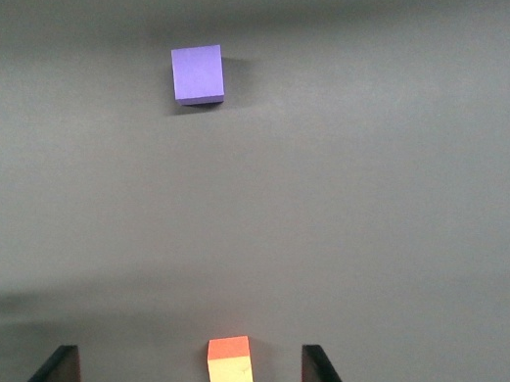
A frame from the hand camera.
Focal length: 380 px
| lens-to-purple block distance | 19 inches |
